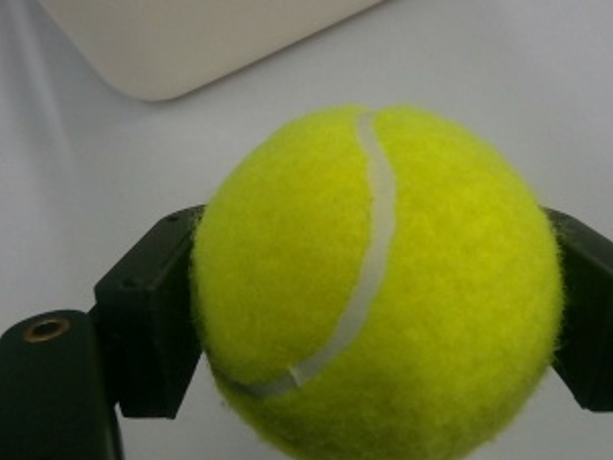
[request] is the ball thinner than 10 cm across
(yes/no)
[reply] yes
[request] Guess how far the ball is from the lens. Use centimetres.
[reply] 6.2
